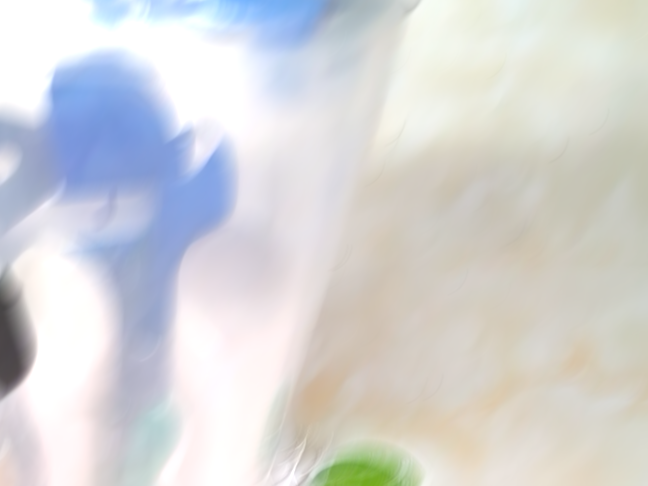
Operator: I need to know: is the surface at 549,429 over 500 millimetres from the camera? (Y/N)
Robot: N.
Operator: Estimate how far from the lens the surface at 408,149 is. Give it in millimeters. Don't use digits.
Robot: Two hundred eleven millimetres.
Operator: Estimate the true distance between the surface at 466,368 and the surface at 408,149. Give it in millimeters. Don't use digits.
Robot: Seventy-one millimetres.
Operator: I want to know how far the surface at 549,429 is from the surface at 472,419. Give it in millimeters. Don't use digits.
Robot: Twenty-three millimetres.
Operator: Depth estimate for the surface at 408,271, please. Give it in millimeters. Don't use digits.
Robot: Two hundred ten millimetres.
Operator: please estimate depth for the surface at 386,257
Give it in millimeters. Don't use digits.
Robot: Two hundred ten millimetres.
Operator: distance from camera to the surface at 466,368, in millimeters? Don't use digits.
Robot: Two hundred eleven millimetres.
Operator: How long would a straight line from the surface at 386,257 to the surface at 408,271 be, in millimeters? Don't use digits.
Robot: Nine millimetres.
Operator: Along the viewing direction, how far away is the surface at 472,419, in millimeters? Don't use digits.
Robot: Two hundred eleven millimetres.
